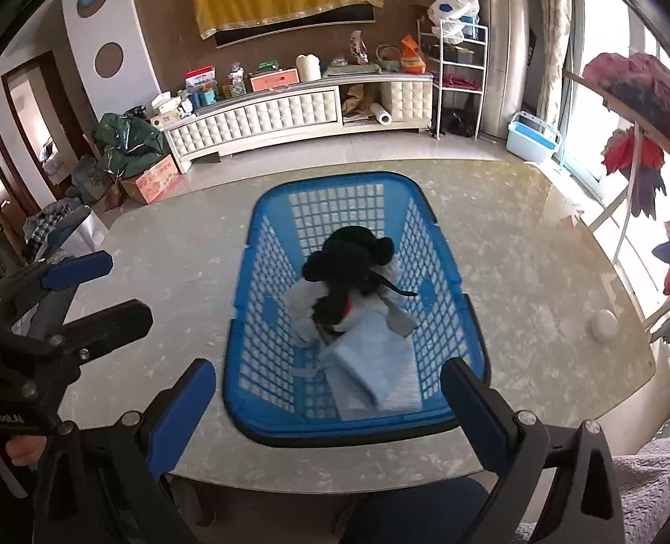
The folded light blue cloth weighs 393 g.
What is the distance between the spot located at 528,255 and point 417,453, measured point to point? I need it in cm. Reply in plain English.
roughly 35.4 cm
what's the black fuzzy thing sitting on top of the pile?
It looks like a black plush toy with round ears.
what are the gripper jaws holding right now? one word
Nothing
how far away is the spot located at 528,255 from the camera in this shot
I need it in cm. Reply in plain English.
The camera is 37.4 cm from the spot located at 528,255.
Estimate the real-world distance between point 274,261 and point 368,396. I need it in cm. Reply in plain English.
Just about 17.9 cm.
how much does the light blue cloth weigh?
The light blue cloth weighs 393 g.
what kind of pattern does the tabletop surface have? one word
Marbled
